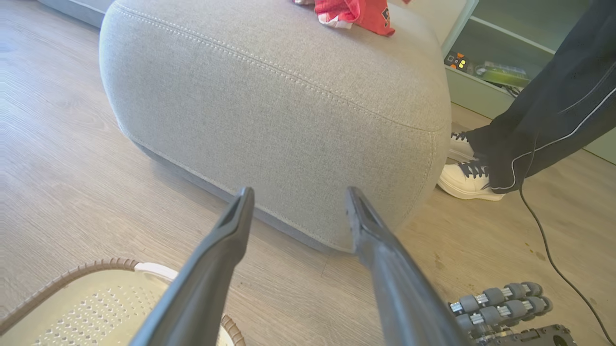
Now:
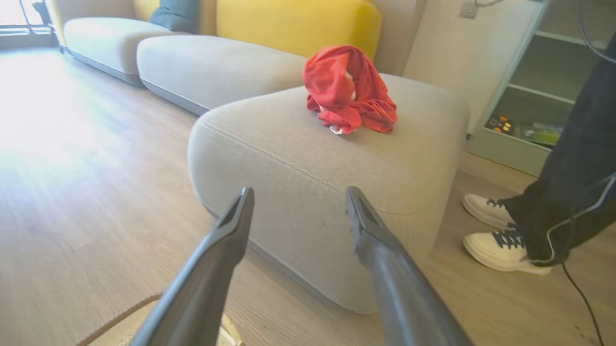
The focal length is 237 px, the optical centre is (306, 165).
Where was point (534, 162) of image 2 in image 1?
[484, 101]
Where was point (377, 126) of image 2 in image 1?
[377, 22]
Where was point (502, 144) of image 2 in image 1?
[457, 81]
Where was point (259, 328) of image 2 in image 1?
[233, 285]
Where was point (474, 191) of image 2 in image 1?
hidden
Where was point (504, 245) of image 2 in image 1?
[470, 175]
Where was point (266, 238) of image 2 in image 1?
[234, 177]
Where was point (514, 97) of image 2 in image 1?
[472, 32]
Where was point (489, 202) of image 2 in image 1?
[452, 135]
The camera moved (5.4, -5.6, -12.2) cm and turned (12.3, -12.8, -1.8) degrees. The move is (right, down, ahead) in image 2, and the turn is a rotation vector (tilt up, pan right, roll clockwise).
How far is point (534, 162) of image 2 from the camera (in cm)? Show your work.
Same point in image 1: (484, 101)
Lens distortion: too large to triangulate
Depth by eye ≈ 125.6 cm
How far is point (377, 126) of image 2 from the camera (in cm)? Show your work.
Same point in image 1: (377, 22)
Lens distortion: small
Corrected for the turn = (377, 22) rotated by (-12.3, 12.8, 1.8) degrees = (433, 78)
Shift in x = 433 - 377 = 56 px
Pixels from centre = 433 - 306 = 127 px
Depth = (focal length * move right - pixels from centre * move ahead) / shift = (237 * 5.4 - 127 * (-12.2)) / 56 = (1279.8 - (-1549.4)) / 56 = 2829.2 / 56 = 50.5 cm
